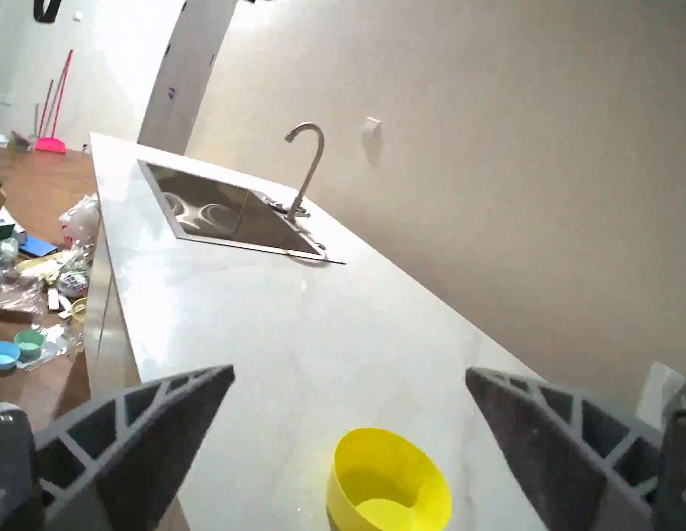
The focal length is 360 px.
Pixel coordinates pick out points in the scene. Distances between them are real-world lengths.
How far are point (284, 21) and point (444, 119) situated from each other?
1.438 m

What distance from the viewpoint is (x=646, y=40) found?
0.861m

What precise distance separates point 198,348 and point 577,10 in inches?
57.04

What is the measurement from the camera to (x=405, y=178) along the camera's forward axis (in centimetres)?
143.3

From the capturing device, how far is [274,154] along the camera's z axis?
206.1 centimetres

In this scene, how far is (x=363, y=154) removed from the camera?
159.6 centimetres

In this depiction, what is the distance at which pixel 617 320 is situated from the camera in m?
0.913

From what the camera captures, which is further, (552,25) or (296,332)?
(552,25)

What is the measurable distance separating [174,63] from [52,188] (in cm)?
171.0

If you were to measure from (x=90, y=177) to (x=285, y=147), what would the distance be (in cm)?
236.1

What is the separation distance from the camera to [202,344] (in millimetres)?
437

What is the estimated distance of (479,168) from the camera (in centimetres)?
122.7

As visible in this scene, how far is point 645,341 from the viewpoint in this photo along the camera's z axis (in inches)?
33.67

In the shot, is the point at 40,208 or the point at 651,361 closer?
the point at 651,361

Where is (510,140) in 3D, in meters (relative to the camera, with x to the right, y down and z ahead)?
(0.559, -0.422, 1.157)

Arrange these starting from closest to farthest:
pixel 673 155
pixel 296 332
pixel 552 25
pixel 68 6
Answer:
1. pixel 296 332
2. pixel 673 155
3. pixel 552 25
4. pixel 68 6

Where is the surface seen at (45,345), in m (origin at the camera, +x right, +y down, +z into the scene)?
(-1.200, 0.316, 1.310)
